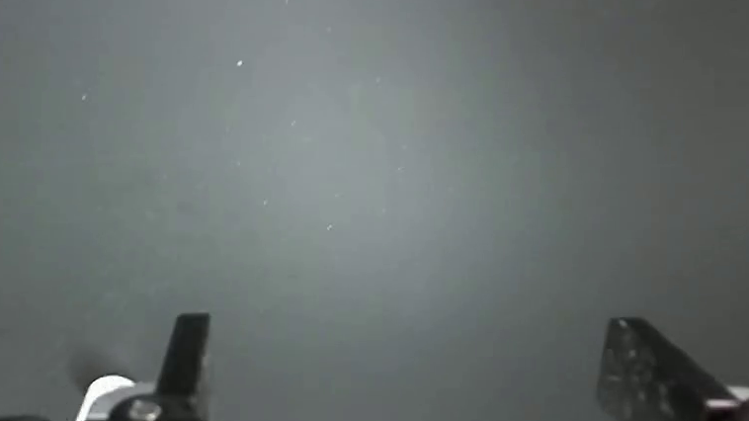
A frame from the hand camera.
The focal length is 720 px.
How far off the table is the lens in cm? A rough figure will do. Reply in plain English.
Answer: It's 52 cm up.
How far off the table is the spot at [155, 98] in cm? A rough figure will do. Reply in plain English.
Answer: It's 0 cm up.
